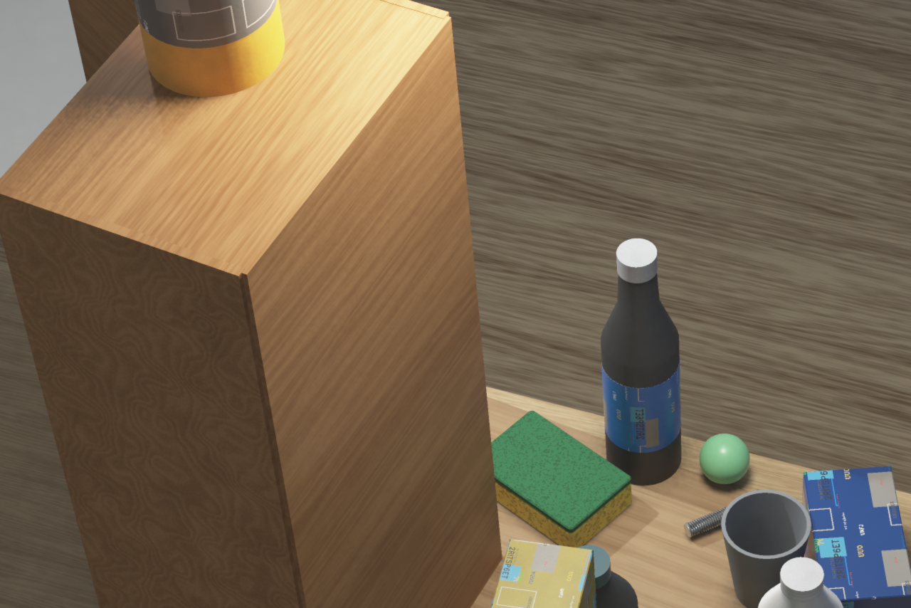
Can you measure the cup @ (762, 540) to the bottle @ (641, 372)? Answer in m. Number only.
0.16
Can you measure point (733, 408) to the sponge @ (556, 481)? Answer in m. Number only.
1.31
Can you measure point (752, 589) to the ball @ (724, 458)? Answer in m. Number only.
0.13
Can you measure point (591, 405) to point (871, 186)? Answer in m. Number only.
0.53
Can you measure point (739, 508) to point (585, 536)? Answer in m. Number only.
0.13
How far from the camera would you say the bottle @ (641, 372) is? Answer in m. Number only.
2.10
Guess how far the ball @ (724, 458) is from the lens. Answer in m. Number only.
2.17
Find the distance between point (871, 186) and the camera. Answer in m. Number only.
3.70
